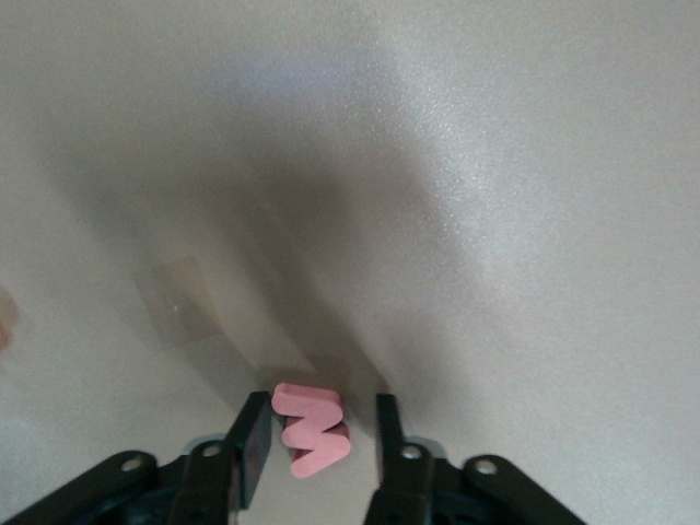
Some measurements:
- Pixel (644, 155) and pixel (447, 433): which one is nearer to the camera?
= pixel (644, 155)
- Depth to pixel (312, 434), please. [millimetres] Leave out the unit.
= 154
- From this vantage point, how far off is pixel (179, 275) in millimetres? Leave out the unit.
= 147
- camera to pixel (369, 237) distance pls
[millimetres] Leave out the unit.
= 144
- What's the z-distance of pixel (221, 88) from the camera in millimetres? Leave out the unit.
= 133
